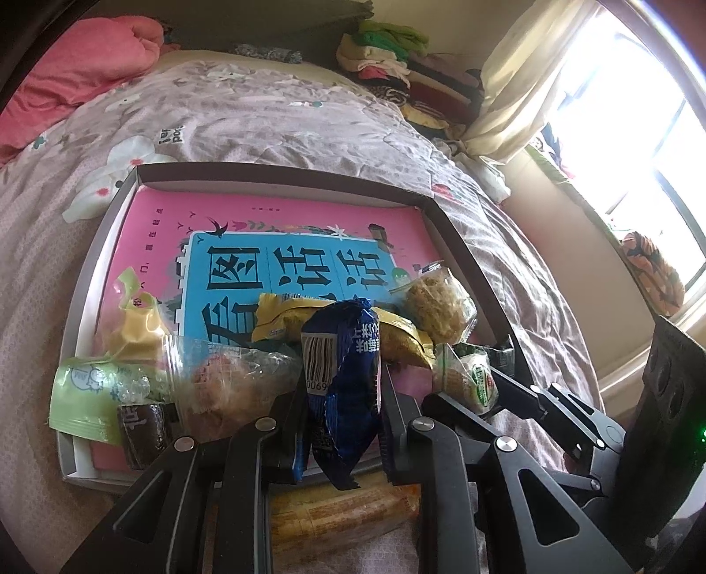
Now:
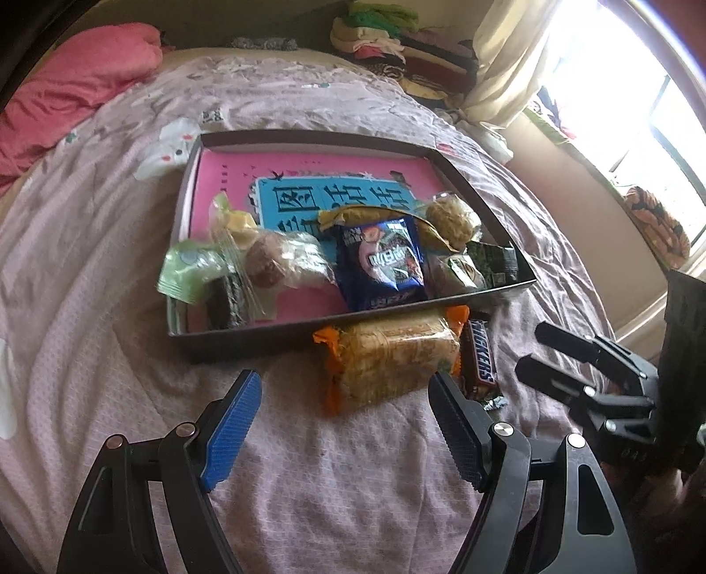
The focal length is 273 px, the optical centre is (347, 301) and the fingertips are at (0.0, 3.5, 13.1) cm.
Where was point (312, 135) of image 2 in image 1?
[273, 172]
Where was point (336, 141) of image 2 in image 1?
[306, 181]
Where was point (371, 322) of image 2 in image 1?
[297, 495]
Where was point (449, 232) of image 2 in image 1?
[434, 327]
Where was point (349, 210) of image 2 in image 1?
[293, 313]
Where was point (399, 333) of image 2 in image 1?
[333, 510]
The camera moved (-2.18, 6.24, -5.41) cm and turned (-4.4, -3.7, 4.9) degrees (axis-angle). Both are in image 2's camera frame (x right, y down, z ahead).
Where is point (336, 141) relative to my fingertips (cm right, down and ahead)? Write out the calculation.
Same point in image 1: (306, 181)
Lens distortion: too large to triangulate
Estimated depth ~ 27.8 cm
Right of the camera ~ -1.2 cm
Down from the camera ~ -18.6 cm
From the fingertips = (right, down, depth) - fingertips = (-1.2, -18.6, 27.8) - (0.0, 3.5, 13.1) = (-1.2, -22.1, 14.7) cm
Between the fingers? no
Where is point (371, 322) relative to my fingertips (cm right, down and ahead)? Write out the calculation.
Same point in image 1: (297, 495)
Lens distortion: too large to triangulate
Estimated depth ~ 15.1 cm
Right of the camera = (x - centre x) * depth / focal length = (371 - 347) * 15.1 / 273 = 1.3 cm
Down from the camera = (y - centre y) * depth / focal length = (322 - 301) * 15.1 / 273 = 1.2 cm
From the fingertips = (right, down, depth) - fingertips = (1.3, 1.2, 15.1) - (0.0, 3.5, 13.1) = (1.3, -2.3, 2.0) cm
Between the fingers? no
